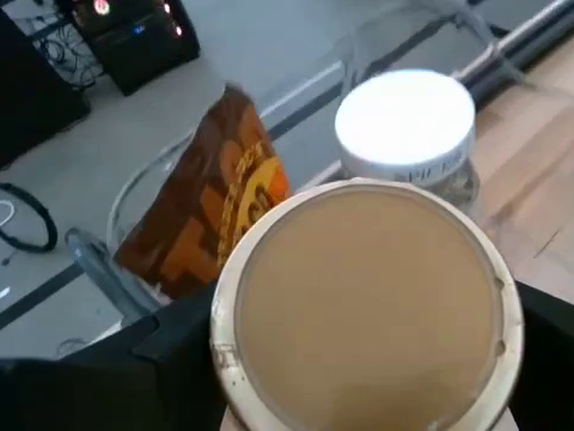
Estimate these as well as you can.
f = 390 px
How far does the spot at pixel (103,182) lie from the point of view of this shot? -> 1679 millimetres
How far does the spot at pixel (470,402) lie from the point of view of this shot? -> 61 millimetres
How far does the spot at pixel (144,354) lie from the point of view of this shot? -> 63 millimetres
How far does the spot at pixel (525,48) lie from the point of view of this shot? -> 265 millimetres
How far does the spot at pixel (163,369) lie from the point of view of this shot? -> 63 millimetres
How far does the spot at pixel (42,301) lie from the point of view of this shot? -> 1395 millimetres
